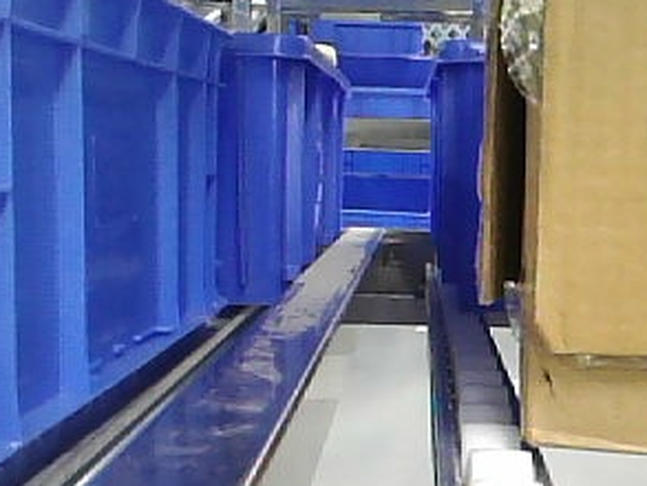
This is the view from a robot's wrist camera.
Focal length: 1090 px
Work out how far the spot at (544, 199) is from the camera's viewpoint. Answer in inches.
About 14.3 inches.
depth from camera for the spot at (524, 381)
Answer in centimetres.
About 38.3 centimetres.
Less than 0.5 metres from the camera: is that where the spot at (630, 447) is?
Yes.
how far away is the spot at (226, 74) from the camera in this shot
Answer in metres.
About 0.671 metres.
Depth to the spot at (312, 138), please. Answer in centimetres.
About 82.4 centimetres.
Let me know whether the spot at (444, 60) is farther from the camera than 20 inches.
Yes.
